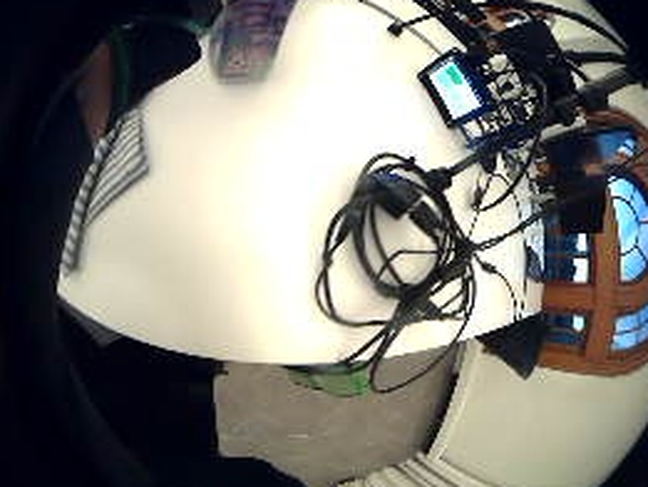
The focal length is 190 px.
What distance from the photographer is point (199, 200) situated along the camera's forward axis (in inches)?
5.50

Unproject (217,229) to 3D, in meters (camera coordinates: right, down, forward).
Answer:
(-0.084, -0.011, 0.143)

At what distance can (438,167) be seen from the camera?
245 mm

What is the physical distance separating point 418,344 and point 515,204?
569 millimetres

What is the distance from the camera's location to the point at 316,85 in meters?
0.19

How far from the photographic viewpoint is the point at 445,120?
27.3 centimetres

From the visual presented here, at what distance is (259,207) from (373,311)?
14.7 centimetres

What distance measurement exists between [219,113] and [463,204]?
1.200 ft

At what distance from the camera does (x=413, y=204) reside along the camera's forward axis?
0.14m

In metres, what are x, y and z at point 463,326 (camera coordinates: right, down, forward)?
(0.198, 0.121, 0.216)

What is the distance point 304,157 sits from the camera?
173 mm

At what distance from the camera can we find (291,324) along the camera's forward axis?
154mm

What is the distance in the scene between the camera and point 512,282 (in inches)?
14.15

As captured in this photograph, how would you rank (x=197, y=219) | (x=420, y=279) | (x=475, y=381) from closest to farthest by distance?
(x=197, y=219)
(x=420, y=279)
(x=475, y=381)

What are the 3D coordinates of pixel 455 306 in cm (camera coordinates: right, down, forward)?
(20.2, 9.9, 24.5)

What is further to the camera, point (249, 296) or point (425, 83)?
point (425, 83)

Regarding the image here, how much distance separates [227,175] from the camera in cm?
14.8

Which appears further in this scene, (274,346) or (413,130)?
(413,130)

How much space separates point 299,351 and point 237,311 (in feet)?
0.20

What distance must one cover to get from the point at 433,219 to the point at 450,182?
0.407ft

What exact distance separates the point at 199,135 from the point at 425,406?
193.9cm

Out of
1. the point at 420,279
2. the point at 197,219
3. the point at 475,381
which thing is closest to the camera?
the point at 197,219

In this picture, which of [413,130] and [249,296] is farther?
[413,130]
